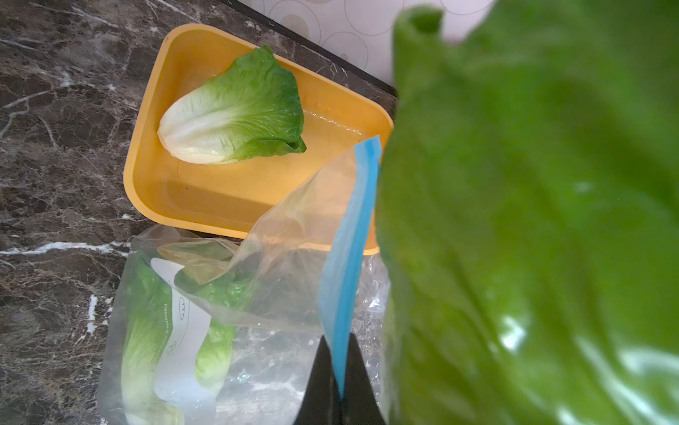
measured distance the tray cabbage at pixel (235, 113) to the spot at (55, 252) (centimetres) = 24.9
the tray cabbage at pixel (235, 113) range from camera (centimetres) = 28.3
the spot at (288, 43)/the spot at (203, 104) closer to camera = spot at (203, 104)
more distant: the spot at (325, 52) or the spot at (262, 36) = spot at (325, 52)
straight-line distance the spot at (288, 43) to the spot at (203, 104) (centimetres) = 24.7
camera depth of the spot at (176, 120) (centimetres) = 27.6
